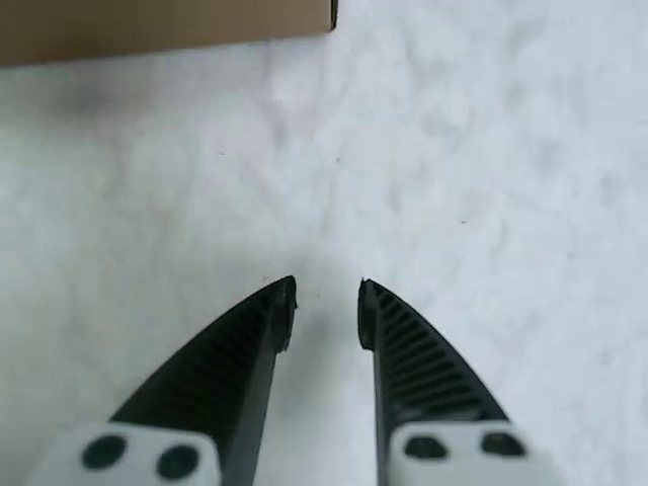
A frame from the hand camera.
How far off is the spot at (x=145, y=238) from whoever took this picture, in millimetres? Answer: 165 mm.
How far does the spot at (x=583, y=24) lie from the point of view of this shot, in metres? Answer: 0.179 m.
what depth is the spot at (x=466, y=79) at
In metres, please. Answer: 0.175 m.
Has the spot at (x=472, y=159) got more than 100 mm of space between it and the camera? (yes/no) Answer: Yes.
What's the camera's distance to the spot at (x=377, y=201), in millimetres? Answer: 168 mm.
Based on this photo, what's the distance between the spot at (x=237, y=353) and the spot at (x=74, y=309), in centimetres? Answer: 9.0 cm.
